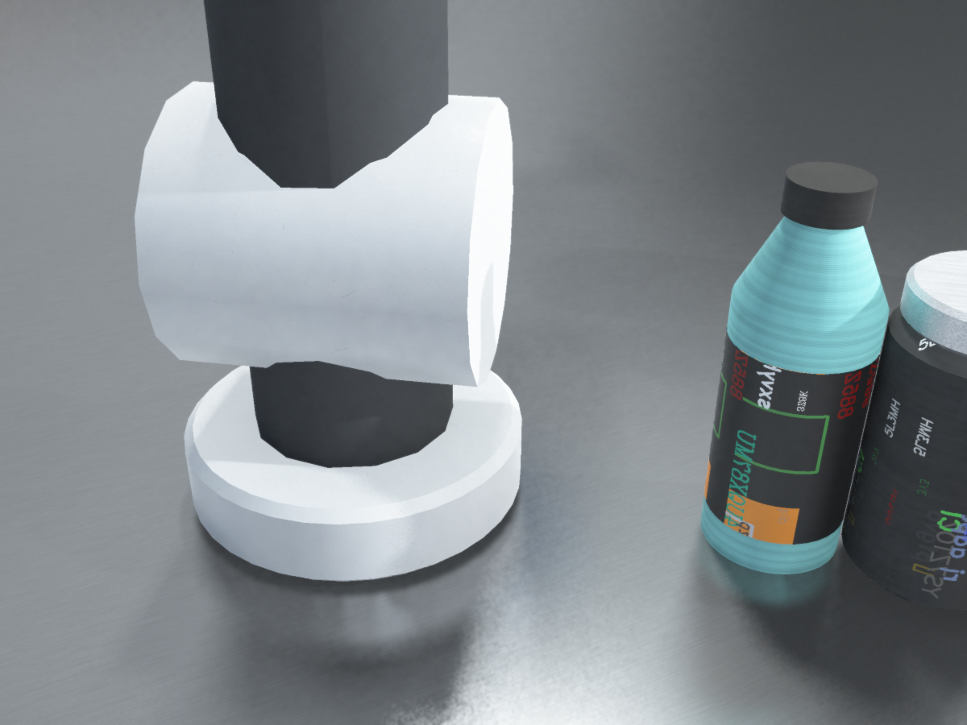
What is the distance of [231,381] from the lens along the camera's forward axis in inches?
18.39

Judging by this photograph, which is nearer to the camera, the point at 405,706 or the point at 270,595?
the point at 405,706

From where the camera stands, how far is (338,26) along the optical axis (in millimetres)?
329

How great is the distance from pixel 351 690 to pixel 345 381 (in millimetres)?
109

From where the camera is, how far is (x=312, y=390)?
1.298 feet

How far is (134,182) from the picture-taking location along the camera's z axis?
77.4cm

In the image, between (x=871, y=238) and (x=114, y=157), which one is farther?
(x=114, y=157)

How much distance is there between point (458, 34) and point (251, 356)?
86.0 cm

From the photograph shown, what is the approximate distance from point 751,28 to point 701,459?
0.86m

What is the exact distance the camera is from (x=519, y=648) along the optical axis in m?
0.38

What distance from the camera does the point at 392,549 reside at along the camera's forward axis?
399 millimetres

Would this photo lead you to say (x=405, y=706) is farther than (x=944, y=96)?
No

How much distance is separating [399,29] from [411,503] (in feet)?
0.55

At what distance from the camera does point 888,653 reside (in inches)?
14.83

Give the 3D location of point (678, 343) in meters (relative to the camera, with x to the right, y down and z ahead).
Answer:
(0.105, -0.010, 0.570)

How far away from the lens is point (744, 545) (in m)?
0.41

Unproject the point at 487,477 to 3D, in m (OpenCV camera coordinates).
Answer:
(0.002, 0.045, 0.413)

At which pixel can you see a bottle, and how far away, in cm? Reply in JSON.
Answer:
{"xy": [797, 377], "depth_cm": 36.9}
